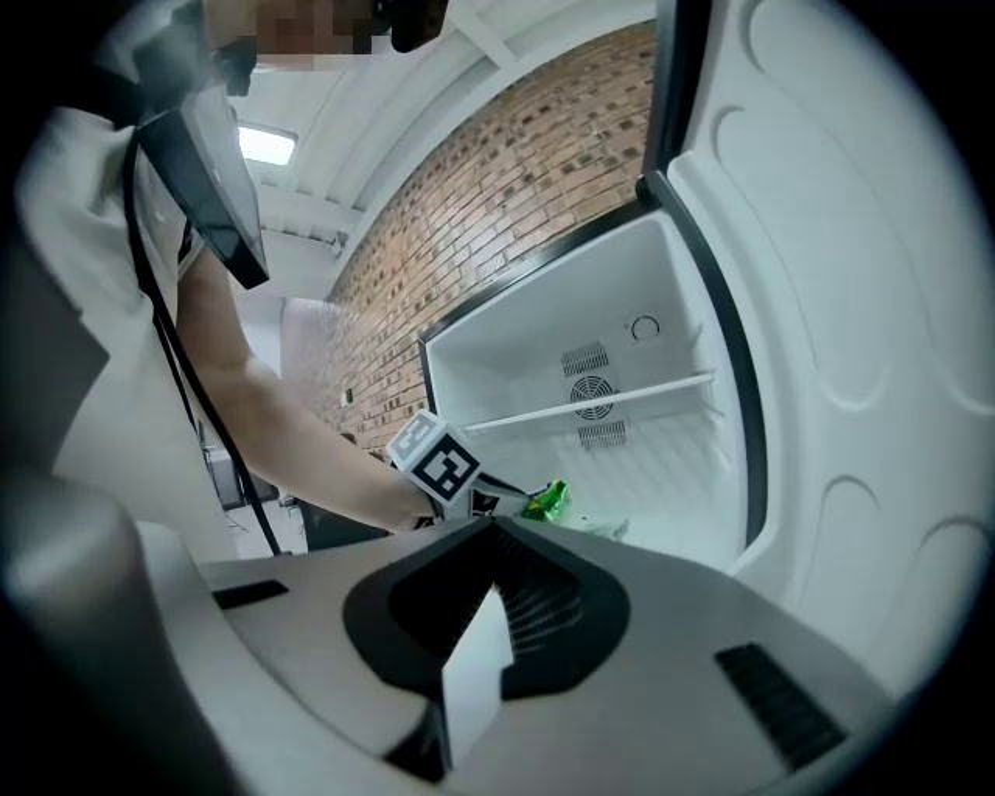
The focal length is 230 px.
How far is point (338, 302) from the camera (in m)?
1.64
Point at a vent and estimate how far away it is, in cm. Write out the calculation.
Location: (588, 358)
Endpoints: (563, 365), (605, 352)
Size in pixels = √((605 - 563)² + (365 - 352)²) = 44 px
Physical size ≈ 7.7 cm
Distance from the camera = focal length × physical size / size in pixels = 230 × 7.7 / 44 = 40.2 cm
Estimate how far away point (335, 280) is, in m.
1.72
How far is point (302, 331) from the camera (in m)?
2.61
